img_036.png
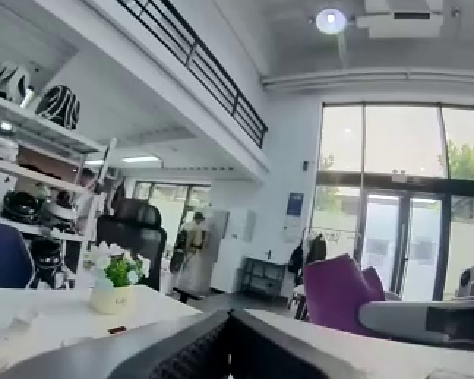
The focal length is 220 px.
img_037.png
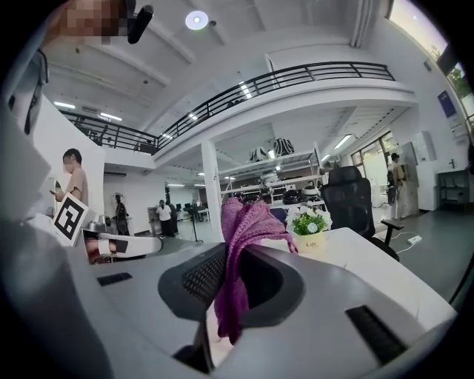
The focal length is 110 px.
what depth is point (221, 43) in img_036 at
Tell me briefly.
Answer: Measured from the camera, point (221, 43) in img_036 is 353 cm away.
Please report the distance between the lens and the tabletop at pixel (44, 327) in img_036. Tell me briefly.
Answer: The depth of the tabletop at pixel (44, 327) in img_036 is 33 cm.
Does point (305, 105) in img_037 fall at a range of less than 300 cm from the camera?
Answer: yes
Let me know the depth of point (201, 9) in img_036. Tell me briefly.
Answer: Relative to the camera, point (201, 9) in img_036 sits at a depth of 303 cm.
